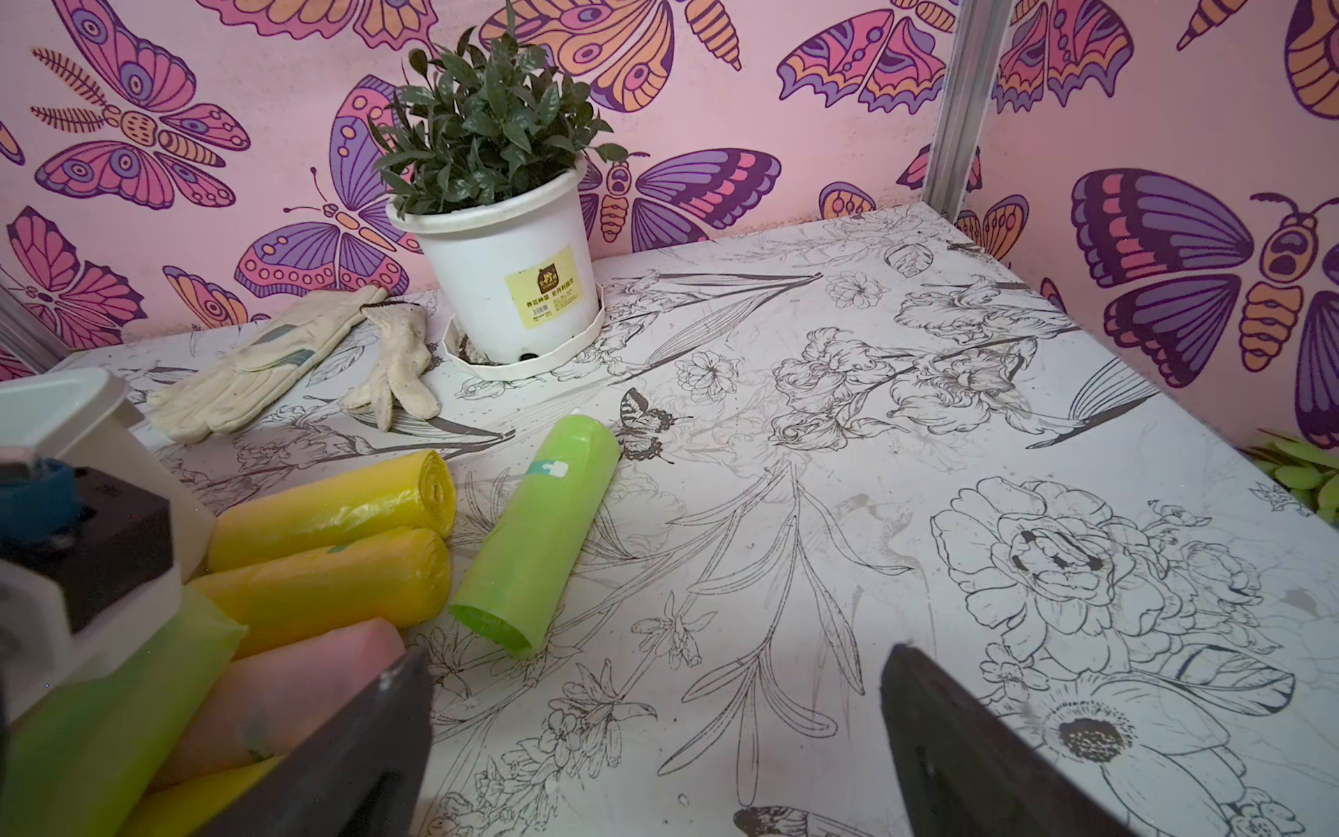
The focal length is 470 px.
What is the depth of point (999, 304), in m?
0.407
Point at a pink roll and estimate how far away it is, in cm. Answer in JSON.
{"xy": [276, 692], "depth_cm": 21.4}
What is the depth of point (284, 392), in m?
0.475
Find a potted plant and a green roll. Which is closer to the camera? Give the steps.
Potted plant: pixel (485, 144), depth ≈ 33.4 cm
Green roll: pixel (504, 605), depth ≈ 23.1 cm
Comparison: 23.1 < 33.4
Answer: green roll
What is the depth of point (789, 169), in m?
0.570
